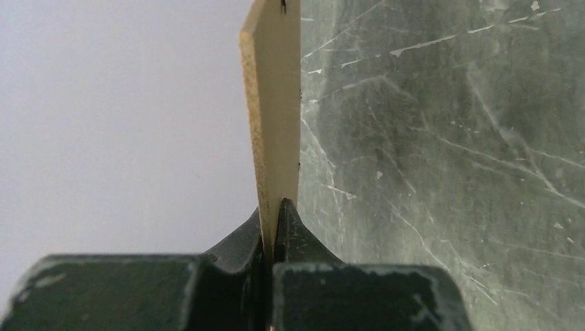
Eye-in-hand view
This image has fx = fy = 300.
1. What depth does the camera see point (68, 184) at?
Approximately 20 inches.
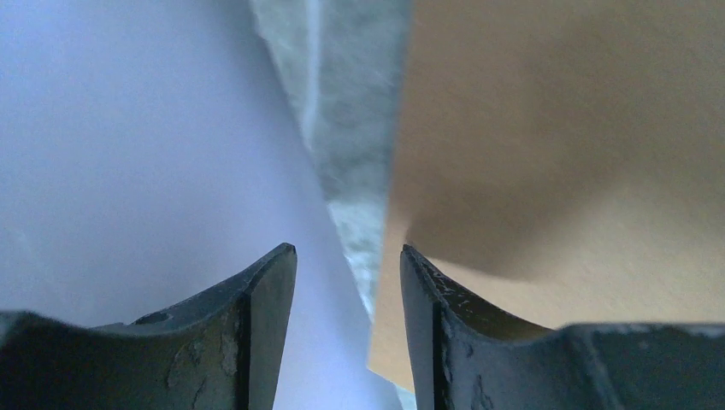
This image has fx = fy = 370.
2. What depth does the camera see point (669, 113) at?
Approximately 4 inches.
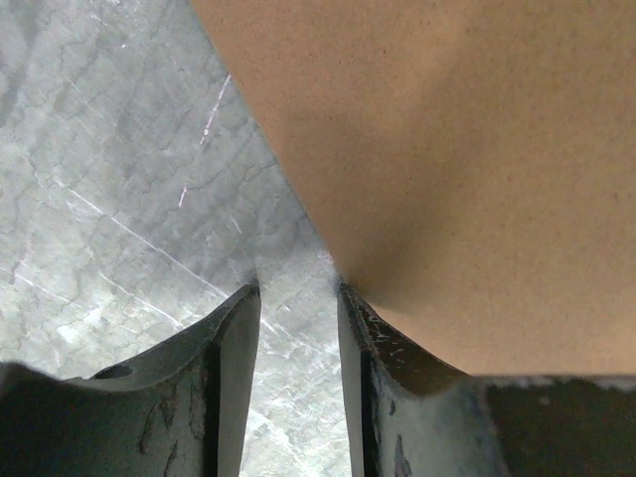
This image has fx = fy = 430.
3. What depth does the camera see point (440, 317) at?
Approximately 6 inches.
